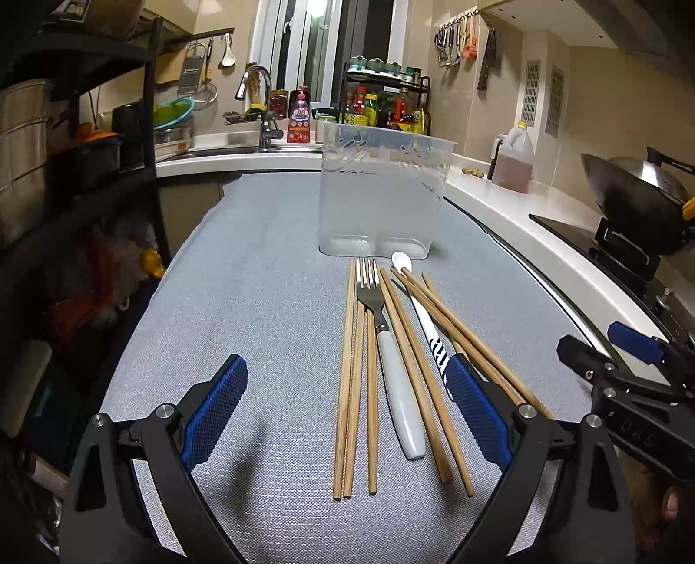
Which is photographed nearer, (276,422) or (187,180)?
(276,422)

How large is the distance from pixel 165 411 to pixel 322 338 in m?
0.15

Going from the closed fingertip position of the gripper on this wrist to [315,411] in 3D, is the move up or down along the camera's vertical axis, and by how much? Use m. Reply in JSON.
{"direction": "down", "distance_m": 0.046}

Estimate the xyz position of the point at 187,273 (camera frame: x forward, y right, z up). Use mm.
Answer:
(258, -179, 8)

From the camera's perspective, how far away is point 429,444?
0.14 meters

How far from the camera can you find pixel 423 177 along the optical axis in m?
0.28

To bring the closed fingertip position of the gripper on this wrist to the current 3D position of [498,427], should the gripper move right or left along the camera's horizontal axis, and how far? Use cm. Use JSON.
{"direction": "right", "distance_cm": 4.7}

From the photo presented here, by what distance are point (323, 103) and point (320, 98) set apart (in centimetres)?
3.5

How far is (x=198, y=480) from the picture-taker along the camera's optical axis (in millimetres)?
97

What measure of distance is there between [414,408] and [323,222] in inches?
8.90

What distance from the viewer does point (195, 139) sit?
3.396 feet

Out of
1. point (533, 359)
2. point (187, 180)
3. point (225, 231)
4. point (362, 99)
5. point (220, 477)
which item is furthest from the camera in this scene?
point (362, 99)

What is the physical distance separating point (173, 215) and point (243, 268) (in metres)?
0.65

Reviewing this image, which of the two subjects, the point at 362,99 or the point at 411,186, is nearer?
the point at 411,186

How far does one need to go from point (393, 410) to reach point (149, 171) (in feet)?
2.81

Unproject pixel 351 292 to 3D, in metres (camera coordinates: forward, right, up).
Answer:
(0.258, 0.003, -0.011)

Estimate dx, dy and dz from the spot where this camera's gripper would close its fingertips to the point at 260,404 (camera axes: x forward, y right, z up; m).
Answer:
(0.019, -0.055, -0.043)

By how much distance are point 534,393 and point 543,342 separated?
2.99 inches

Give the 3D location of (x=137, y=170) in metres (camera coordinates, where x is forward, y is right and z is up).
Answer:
(0.570, -0.645, 0.341)

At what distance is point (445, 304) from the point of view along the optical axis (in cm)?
25.9

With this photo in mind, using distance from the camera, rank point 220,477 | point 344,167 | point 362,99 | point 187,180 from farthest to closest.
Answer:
point 362,99
point 187,180
point 344,167
point 220,477

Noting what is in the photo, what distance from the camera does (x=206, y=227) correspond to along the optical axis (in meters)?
0.36

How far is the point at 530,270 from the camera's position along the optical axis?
1.110ft

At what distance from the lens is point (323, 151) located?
0.26 meters

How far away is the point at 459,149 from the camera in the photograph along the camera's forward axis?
85.5 centimetres

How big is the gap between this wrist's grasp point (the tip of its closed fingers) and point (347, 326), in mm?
88

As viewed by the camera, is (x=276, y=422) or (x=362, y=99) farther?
(x=362, y=99)
